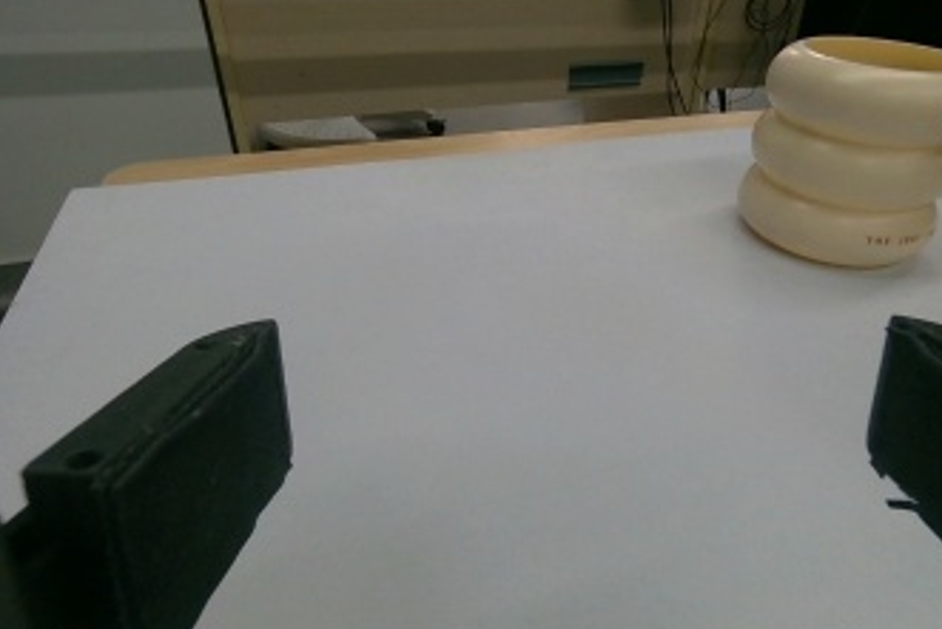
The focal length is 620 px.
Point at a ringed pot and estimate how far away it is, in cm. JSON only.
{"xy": [863, 146], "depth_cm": 29.0}
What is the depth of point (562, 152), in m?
0.450
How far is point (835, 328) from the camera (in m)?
0.279
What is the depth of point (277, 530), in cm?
18.1
